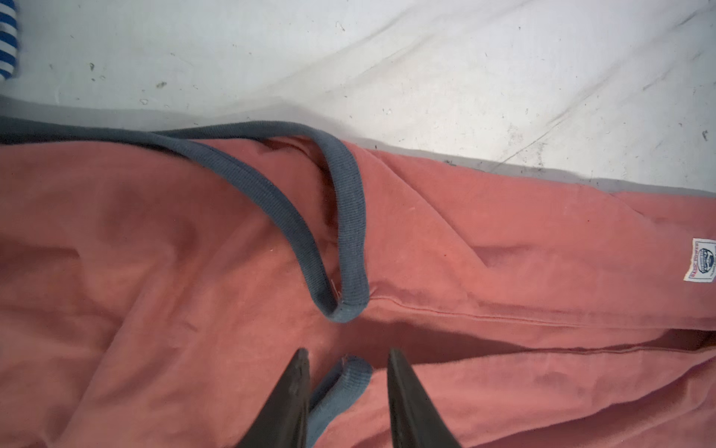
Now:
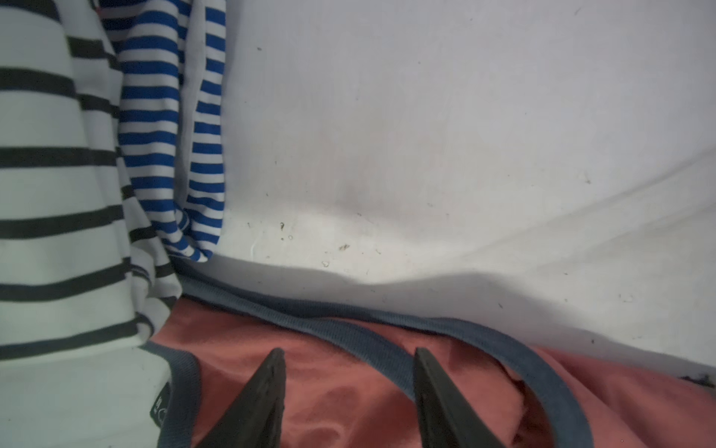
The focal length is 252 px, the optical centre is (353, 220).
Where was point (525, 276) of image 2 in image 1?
[318, 100]
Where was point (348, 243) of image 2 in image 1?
[165, 81]
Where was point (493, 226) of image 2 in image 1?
[287, 62]
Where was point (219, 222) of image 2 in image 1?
[12, 59]
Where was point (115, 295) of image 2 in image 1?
out of view
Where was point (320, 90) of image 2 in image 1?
out of view
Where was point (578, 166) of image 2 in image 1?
[335, 19]
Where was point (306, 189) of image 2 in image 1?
[116, 32]
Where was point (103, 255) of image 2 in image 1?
out of view
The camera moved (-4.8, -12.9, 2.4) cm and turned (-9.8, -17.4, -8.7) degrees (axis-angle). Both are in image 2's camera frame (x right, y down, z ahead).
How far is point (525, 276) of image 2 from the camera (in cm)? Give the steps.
Same point in image 1: (318, 100)
Lens distortion: small, but non-square pixels can throw off triangulation
Estimated depth ≈ 12.8 cm
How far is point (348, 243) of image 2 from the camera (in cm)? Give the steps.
Same point in image 1: (165, 81)
Lens distortion: small, but non-square pixels can throw off triangulation
Estimated depth ≈ 13.5 cm
